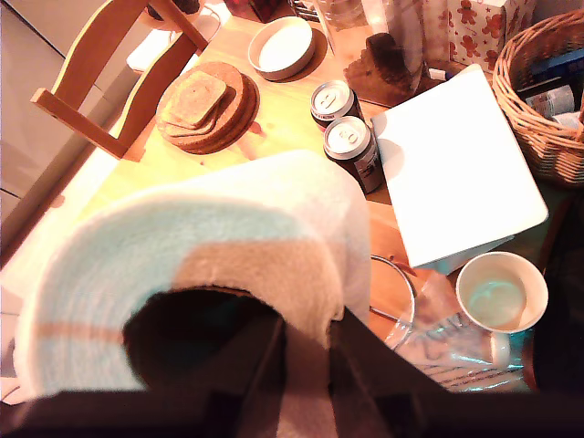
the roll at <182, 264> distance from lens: 108 mm
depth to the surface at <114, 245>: 107 mm
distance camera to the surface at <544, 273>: 442 mm
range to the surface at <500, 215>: 431 mm
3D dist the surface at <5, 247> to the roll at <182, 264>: 2404 mm
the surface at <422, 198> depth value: 495 mm
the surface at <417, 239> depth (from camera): 483 mm
